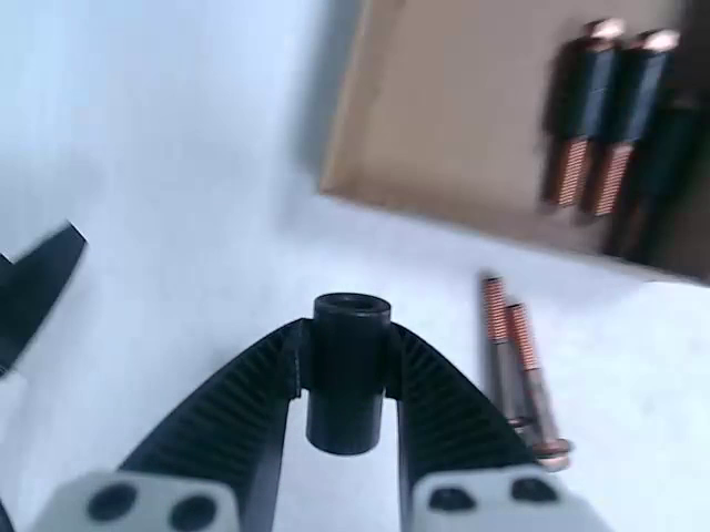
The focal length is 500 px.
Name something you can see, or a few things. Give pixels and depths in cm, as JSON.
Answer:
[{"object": "black sleeve", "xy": [350, 388], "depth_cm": 12.2}, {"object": "cardboard box", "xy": [444, 123], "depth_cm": 23.7}]

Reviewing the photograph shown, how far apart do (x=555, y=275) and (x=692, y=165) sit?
0.229ft

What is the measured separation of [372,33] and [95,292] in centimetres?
20.1

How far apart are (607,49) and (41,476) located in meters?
0.37

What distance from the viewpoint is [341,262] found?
0.25 metres

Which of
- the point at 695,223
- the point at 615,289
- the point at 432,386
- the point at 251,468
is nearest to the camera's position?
the point at 251,468

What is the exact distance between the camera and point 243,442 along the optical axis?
88mm

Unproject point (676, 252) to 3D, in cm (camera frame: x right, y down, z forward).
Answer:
(12.8, -0.3, 19.9)

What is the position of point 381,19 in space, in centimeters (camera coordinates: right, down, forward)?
(1.3, -10.2, 21.5)

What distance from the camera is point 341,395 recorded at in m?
0.12

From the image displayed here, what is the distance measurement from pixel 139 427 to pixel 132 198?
12.7 cm

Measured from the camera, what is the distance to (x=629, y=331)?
0.23m

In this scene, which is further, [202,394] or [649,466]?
[649,466]

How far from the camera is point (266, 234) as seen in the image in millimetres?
258

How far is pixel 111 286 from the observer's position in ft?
0.91

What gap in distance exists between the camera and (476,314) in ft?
0.79

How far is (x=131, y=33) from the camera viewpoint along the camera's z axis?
0.867ft

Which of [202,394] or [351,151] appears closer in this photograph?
[202,394]
